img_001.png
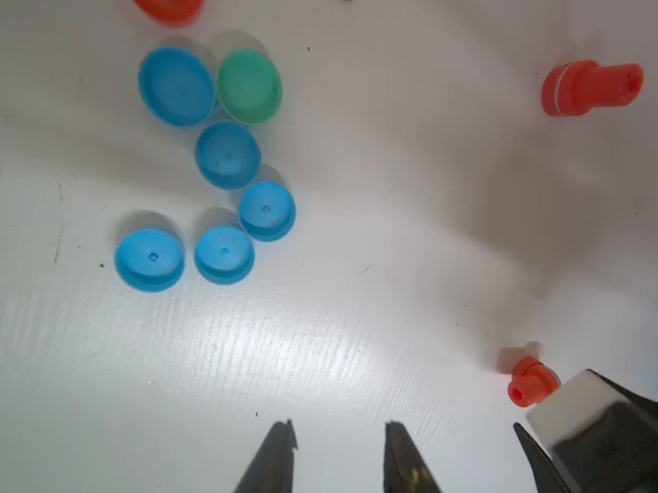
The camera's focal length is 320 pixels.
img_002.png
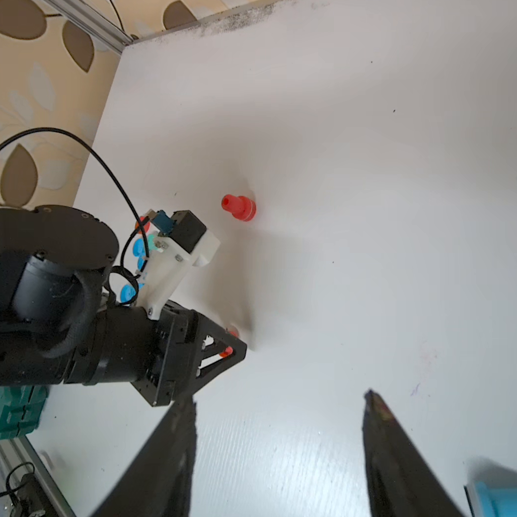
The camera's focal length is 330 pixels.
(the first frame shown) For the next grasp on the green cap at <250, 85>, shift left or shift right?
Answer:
left
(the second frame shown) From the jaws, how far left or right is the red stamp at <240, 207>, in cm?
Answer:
4.6cm left
